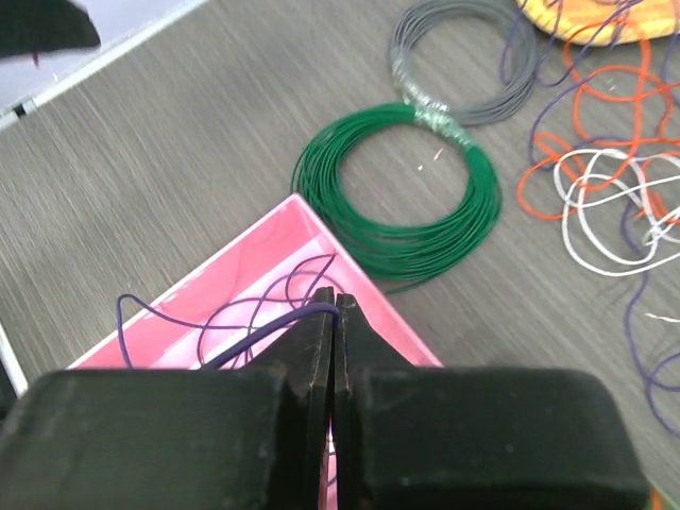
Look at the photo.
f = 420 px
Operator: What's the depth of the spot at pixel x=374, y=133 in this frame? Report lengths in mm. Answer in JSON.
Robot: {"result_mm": 318}
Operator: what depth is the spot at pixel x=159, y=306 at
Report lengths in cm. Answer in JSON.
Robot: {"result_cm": 22.6}
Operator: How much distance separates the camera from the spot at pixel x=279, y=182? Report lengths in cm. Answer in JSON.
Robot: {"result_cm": 31.4}
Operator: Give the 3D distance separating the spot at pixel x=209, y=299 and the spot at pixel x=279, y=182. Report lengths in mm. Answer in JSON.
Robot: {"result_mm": 104}
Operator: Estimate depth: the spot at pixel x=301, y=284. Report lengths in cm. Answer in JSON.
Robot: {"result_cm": 28.6}
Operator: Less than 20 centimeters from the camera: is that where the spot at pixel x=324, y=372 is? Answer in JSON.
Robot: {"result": true}
